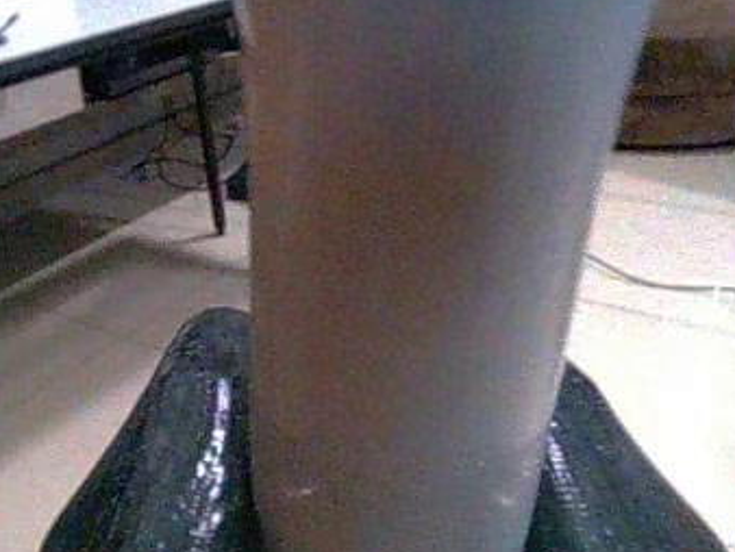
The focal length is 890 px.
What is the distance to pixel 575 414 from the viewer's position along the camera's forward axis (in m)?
0.07

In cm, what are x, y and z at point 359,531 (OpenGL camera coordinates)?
(-0.1, -1.7, -6.0)

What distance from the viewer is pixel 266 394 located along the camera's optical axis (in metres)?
0.06

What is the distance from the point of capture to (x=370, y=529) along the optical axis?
6.0cm

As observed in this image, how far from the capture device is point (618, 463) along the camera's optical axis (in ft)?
0.21

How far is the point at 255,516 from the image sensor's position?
0.06 meters

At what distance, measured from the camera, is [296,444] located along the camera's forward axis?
0.06 metres

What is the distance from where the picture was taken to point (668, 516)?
0.06 m

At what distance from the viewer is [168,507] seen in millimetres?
61

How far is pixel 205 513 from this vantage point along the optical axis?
6.1cm
